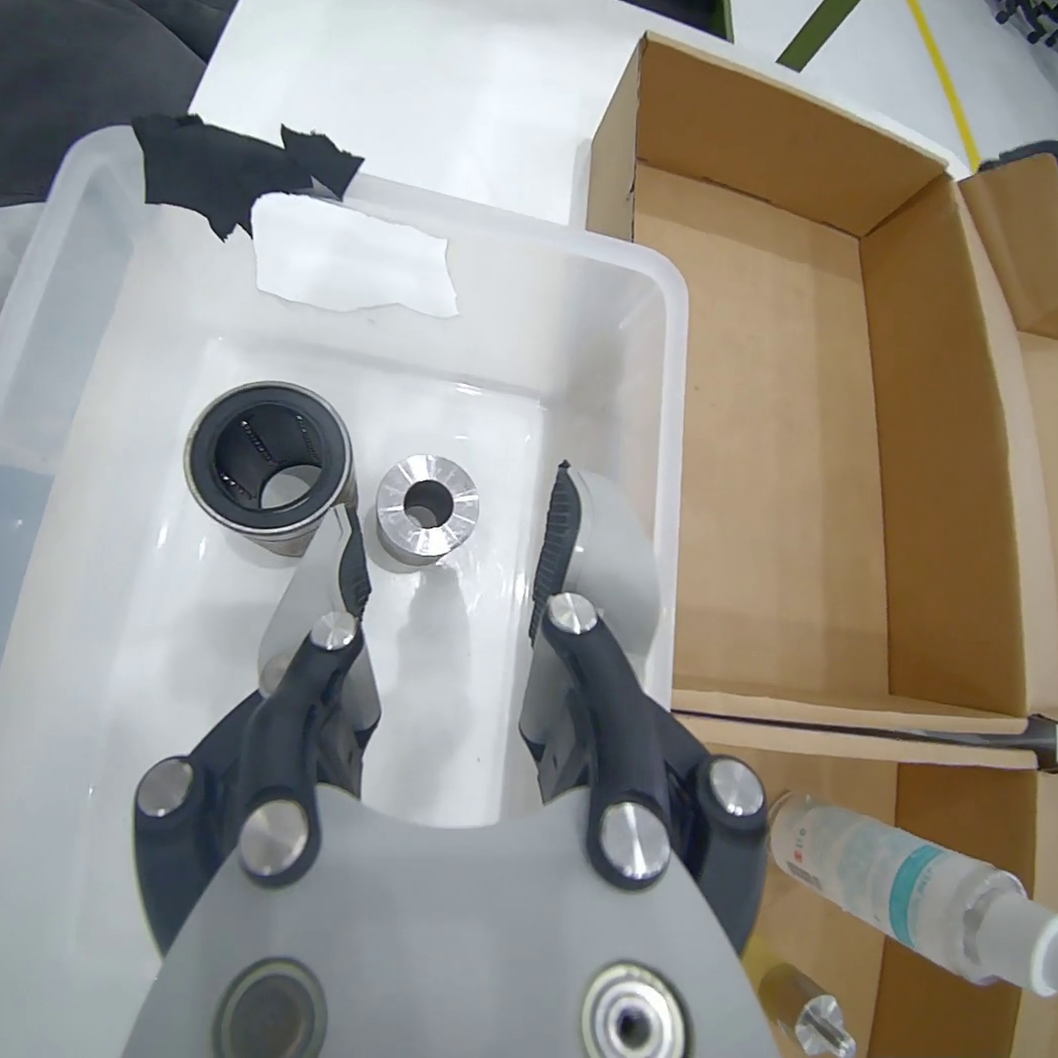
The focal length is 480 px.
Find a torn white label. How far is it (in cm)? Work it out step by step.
Pixel: (320, 252)
Endpoints: (254, 238), (451, 283)
Size in pixels = √((451 - 254)² + (283 - 238)²) = 202 px
Actual size ≈ 7.3 cm
Distance = focal length · actual size / size in pixels = 480 · 7.3 / 202 = 17.3 cm
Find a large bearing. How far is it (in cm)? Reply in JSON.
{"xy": [266, 455], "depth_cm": 19.5}
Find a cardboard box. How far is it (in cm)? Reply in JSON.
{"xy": [896, 551], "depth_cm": 26.7}
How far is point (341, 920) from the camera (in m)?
0.050
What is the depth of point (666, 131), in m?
0.275
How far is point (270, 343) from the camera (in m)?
0.230
